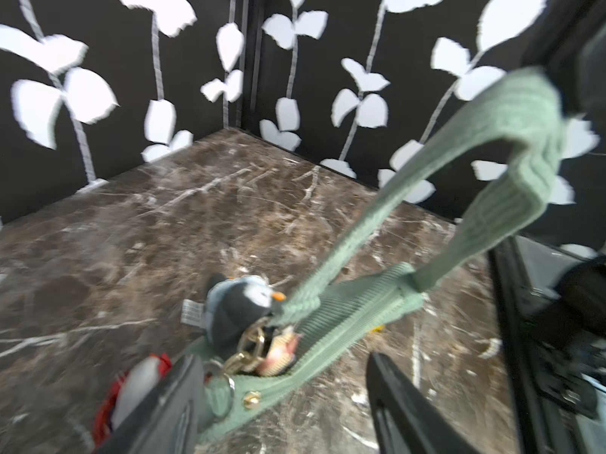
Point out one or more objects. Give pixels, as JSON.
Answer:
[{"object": "gold chain", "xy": [253, 345]}, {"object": "ring", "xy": [231, 386]}]

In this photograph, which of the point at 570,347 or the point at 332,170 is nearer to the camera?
the point at 570,347

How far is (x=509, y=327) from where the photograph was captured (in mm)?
435

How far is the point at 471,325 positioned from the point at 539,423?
0.389 feet

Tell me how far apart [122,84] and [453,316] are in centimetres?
67.6

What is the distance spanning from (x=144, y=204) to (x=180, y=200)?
0.198 feet

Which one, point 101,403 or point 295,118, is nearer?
point 101,403

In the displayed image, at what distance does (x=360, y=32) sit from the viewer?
59.0 centimetres

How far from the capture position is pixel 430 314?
16.51 inches

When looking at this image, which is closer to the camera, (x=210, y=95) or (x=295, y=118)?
(x=210, y=95)

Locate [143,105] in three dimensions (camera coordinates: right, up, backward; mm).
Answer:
(-321, 229, -481)

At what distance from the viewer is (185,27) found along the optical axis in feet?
1.624

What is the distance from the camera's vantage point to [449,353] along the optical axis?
1.241 ft

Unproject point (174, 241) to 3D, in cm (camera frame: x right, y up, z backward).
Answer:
(-21.0, -2.2, -39.9)

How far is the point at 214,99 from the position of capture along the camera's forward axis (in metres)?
0.657

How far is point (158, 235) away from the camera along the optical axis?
0.399 meters

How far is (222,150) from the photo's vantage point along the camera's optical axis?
644 millimetres

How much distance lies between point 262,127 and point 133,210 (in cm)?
50.7
